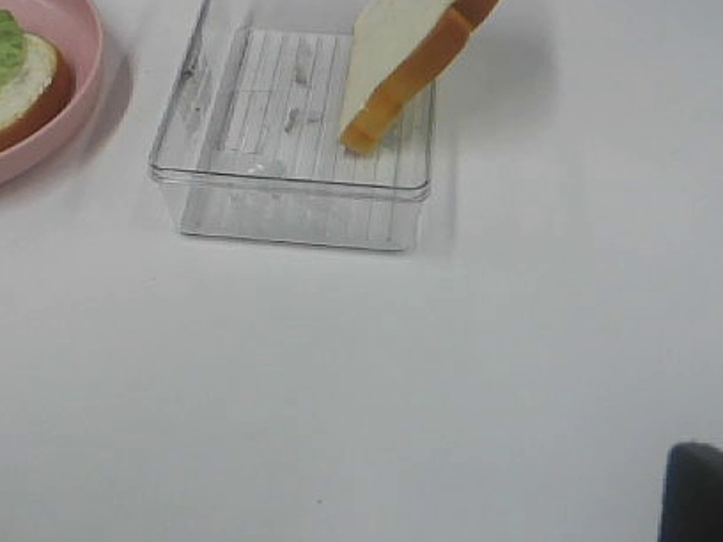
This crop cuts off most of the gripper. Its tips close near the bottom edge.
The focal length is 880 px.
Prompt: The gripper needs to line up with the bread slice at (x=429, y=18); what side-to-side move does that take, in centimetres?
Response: right: 6.3

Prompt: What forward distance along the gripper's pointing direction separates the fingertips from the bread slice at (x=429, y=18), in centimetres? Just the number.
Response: 33.6

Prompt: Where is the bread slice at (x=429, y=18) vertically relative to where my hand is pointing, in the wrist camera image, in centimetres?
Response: up: 4.1

